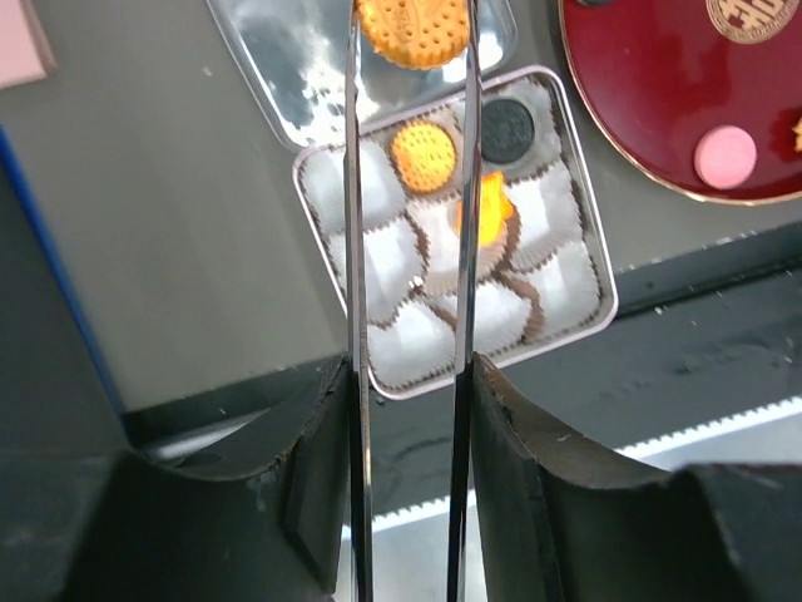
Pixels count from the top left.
Please give distance of the orange cookie at (424, 153) from the black round at (508, 124). Report lengths in cm. -> 6.2 cm.
Does a 1.9 cm opening suffice to grasp the orange cookie at (424, 153) across its width? -> No.
